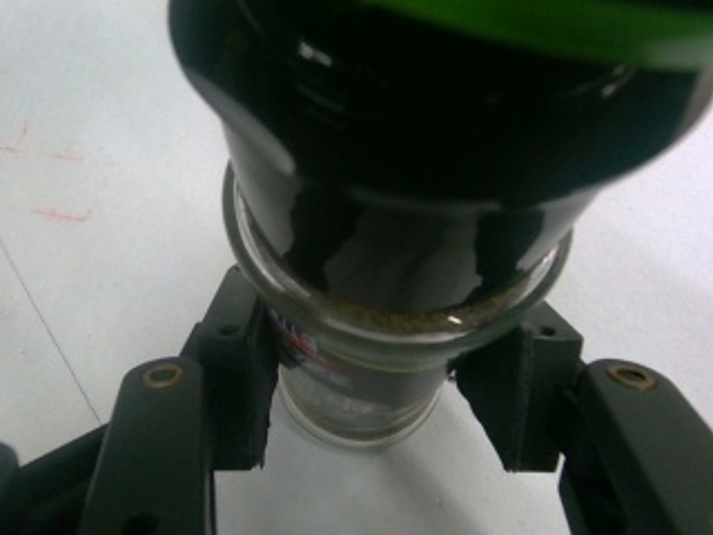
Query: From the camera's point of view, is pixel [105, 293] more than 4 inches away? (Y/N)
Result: Y
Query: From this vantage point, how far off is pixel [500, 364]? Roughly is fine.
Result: 3 inches
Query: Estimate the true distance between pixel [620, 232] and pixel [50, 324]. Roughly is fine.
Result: 7 inches
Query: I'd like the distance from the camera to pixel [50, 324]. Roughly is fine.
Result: 5 inches
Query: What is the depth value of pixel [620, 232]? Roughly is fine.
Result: 6 inches
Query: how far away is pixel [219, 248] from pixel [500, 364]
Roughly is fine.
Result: 4 inches
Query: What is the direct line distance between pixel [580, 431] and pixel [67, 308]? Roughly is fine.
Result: 5 inches
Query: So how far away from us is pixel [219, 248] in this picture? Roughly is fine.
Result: 6 inches
